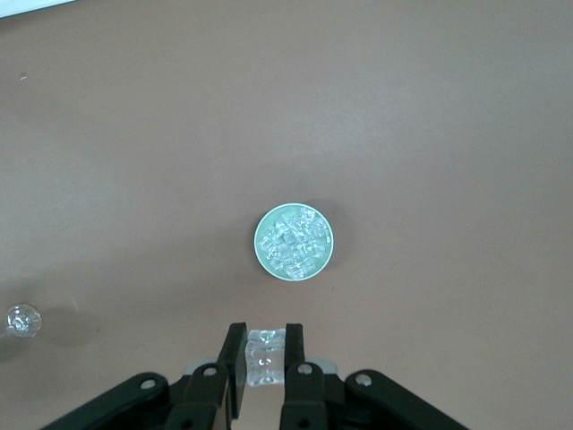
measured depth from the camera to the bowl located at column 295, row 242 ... 59 centimeters
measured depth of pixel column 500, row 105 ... 59 centimeters
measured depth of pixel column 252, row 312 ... 66 centimeters
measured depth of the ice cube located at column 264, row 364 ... 15 centimeters
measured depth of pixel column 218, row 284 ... 65 centimeters
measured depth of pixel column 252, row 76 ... 60 centimeters
